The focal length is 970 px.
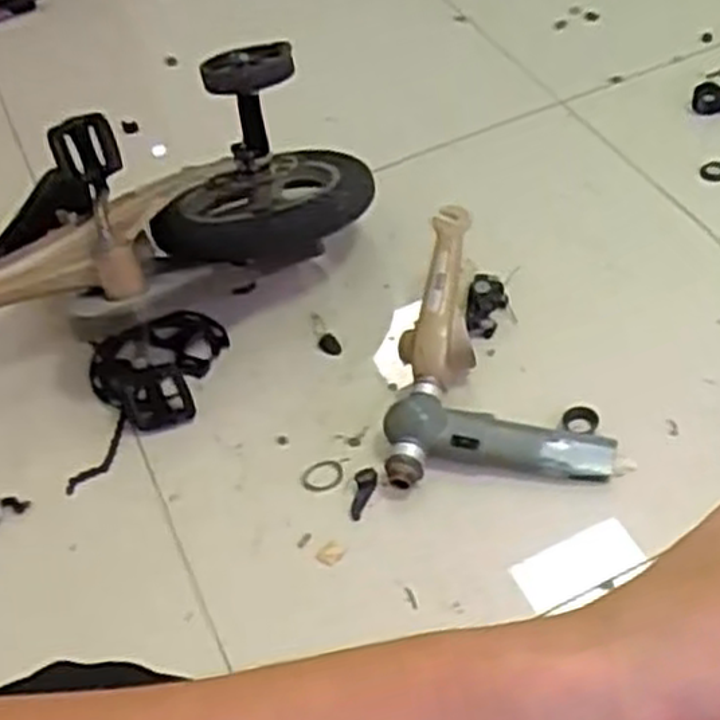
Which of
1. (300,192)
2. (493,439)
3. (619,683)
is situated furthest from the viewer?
(300,192)

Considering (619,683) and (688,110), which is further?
(688,110)

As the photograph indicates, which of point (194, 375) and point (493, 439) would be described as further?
point (194, 375)

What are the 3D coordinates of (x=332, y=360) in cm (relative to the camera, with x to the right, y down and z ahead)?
(-3.3, 0.3, 127.1)

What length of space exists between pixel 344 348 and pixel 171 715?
1035 millimetres

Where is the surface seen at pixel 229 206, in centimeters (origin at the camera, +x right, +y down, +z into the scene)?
(-16.8, -19.9, 135.2)

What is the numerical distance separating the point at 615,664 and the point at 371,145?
5.003ft

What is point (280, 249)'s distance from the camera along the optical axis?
129.6 centimetres

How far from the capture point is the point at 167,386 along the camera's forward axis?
124.1cm

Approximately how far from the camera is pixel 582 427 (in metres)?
1.12

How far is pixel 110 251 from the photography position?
1.20 meters

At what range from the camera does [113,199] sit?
4.305 ft

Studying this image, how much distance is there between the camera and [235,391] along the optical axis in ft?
4.21

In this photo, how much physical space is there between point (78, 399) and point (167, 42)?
2.777ft

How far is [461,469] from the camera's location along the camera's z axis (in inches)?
42.84

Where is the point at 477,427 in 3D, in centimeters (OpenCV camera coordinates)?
(13.3, 7.7, 108.8)

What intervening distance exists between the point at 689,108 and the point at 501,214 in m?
0.36

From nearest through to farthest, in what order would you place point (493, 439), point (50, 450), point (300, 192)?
1. point (493, 439)
2. point (50, 450)
3. point (300, 192)

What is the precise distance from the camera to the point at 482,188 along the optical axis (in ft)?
4.93

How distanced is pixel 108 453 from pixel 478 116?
852 mm

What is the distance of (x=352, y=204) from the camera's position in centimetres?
130.2

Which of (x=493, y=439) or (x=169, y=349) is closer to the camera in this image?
(x=493, y=439)

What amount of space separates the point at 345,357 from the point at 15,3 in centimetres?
116.9
